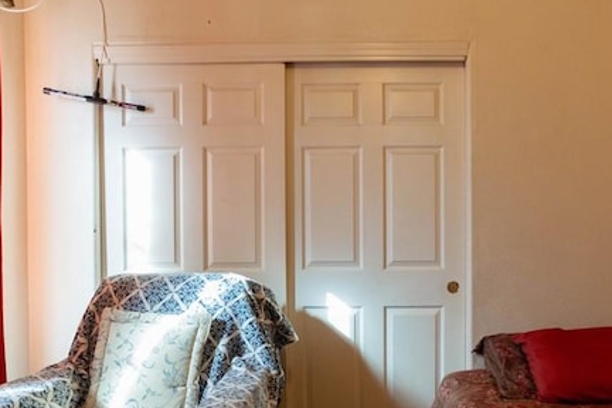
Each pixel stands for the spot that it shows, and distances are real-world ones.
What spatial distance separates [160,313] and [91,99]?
1095 millimetres

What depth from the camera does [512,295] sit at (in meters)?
1.94

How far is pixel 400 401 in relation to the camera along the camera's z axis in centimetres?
205

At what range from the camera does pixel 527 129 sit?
198cm

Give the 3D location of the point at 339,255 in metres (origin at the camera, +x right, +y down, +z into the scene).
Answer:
(0.17, 0.26, 2.13)

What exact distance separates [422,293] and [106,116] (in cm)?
175

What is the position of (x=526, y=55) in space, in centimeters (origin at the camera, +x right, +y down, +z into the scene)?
(103, -69, 200)

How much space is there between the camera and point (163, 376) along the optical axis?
1.62 meters

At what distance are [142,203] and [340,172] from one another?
0.97 metres

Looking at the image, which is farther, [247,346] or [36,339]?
[36,339]

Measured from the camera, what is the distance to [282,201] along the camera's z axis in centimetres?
214

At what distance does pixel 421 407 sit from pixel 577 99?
5.38 feet

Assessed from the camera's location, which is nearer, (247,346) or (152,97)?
(247,346)

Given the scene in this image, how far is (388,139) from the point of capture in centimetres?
213

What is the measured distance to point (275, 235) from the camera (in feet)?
7.00

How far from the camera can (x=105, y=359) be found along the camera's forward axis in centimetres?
171

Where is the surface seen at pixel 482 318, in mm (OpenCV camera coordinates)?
(829, 535, 1947)

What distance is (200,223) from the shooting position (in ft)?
7.19

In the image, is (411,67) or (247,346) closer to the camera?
(247,346)

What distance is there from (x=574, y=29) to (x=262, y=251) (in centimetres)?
180

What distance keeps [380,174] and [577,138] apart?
0.93 metres
